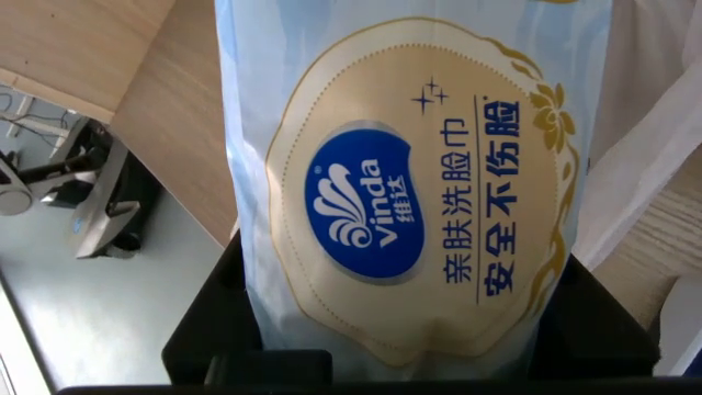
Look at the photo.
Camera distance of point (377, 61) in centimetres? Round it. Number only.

7

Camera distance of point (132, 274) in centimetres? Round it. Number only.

144

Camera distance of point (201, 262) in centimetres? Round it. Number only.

127

